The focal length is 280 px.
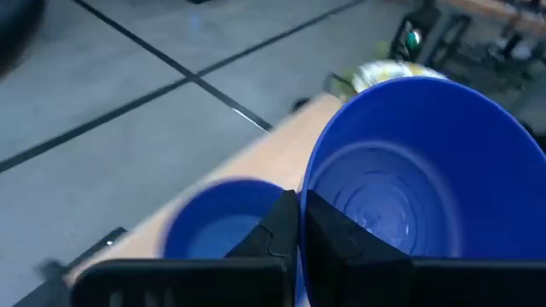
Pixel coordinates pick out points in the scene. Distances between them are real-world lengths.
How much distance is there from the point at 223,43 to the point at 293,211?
2.740 metres

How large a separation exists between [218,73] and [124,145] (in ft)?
3.163

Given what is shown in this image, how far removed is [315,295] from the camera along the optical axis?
3.28 inches

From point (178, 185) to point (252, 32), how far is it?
1.920 metres

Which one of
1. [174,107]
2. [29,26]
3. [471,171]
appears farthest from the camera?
[29,26]

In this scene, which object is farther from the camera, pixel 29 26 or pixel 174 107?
pixel 29 26

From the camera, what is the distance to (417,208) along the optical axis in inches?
6.02

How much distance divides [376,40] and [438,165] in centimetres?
325.9

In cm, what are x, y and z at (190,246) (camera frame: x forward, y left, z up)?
(24.4, 7.5, -7.9)

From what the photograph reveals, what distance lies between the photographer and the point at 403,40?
2.306 meters

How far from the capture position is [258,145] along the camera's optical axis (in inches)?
13.98

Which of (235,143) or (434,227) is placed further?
(235,143)

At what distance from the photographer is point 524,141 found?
0.410ft

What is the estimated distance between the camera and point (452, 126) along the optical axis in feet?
0.458

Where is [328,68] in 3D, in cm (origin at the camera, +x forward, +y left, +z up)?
(247.7, -48.4, 79.0)

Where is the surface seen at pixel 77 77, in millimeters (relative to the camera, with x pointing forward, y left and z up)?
(2005, 1451, 583)

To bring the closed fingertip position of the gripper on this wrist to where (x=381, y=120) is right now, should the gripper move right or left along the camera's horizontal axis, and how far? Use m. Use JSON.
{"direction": "right", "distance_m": 0.044}

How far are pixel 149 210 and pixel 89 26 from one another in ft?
7.146

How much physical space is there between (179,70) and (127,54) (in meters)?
0.494

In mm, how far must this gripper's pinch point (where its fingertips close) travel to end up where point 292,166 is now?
229

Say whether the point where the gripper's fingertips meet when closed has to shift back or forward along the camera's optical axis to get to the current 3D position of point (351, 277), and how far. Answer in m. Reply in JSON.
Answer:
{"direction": "back", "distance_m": 0.054}

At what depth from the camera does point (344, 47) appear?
2.794 meters

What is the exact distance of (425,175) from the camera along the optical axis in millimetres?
154

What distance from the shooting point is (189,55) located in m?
2.358

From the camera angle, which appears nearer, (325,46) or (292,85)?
(292,85)

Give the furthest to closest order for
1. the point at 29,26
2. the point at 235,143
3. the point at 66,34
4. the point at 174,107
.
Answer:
the point at 66,34
the point at 29,26
the point at 174,107
the point at 235,143

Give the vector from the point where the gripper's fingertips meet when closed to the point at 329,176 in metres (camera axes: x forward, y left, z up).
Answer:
(0.033, -0.018, 0.009)
